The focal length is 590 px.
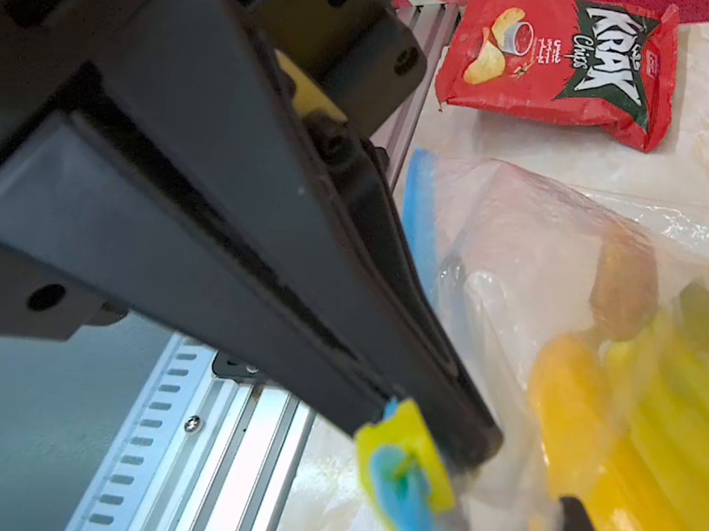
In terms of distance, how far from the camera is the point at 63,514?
1.404ft

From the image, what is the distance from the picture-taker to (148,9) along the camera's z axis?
87 mm

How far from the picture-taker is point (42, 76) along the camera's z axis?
0.296 feet

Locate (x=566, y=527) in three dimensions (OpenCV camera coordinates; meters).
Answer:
(0.031, 0.036, 0.084)

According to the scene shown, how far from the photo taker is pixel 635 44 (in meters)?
0.428

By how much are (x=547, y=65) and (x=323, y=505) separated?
13.26 inches

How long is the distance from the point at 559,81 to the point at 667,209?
5.14 inches

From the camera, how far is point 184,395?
1.456 ft

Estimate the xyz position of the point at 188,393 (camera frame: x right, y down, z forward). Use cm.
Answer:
(-10.3, 7.7, 44.4)

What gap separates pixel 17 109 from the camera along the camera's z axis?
0.091 meters

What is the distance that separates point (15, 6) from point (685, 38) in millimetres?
514

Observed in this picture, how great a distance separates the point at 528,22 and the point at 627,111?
128mm

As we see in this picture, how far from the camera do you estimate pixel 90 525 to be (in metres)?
0.415

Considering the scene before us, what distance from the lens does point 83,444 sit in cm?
45.4

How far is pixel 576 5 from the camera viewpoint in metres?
0.465

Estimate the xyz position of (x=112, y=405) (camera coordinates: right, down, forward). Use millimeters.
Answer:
(-154, 85, 464)

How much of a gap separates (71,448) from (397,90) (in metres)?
0.400
